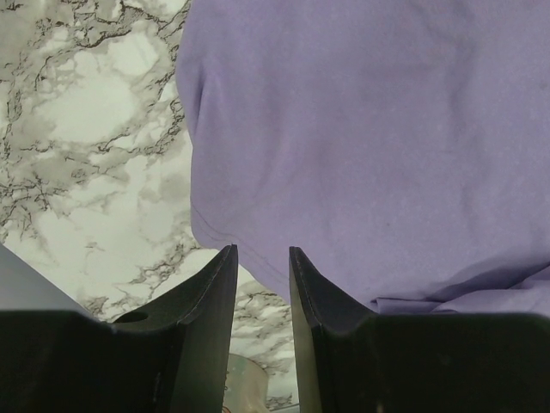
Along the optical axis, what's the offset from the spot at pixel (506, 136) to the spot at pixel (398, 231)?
4.6 centimetres.
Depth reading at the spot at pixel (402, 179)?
21.5 centimetres.
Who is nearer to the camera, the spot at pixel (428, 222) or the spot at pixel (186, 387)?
The spot at pixel (186, 387).
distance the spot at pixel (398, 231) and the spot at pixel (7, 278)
37.1 centimetres.
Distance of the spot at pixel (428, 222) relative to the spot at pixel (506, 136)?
6.9 centimetres.
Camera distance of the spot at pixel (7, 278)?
33.2 centimetres.
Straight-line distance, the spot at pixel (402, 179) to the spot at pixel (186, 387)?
18.7 centimetres.
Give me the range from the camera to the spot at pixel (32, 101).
23.3 centimetres.
